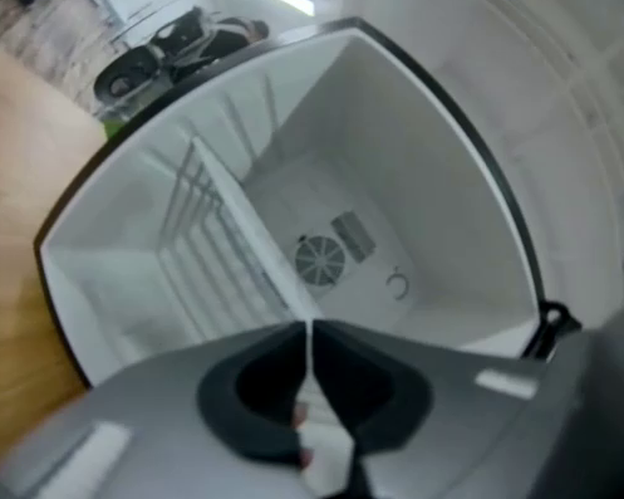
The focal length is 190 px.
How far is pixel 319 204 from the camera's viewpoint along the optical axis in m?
0.306

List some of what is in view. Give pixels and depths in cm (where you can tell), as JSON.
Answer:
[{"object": "shelf", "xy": [244, 213]}, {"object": "round fan", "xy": [322, 262], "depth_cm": 30.0}]

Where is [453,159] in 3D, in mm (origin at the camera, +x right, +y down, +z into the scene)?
(130, -78, 137)

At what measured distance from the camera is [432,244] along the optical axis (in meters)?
0.237

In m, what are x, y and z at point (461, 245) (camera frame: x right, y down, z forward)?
(0.174, 0.000, 0.190)

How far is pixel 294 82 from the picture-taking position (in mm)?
142

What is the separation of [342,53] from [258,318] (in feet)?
1.218

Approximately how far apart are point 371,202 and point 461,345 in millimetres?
246

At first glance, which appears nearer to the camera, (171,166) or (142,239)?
(171,166)

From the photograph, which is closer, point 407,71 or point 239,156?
point 407,71

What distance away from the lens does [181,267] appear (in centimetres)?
28.7

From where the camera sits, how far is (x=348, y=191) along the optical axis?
0.311 meters

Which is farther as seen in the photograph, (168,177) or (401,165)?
(401,165)

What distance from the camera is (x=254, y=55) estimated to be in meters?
0.102

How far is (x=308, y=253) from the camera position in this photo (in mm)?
299

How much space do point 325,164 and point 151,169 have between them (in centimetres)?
25.7

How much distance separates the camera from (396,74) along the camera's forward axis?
0.121 metres

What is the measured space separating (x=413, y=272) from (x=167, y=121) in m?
0.390
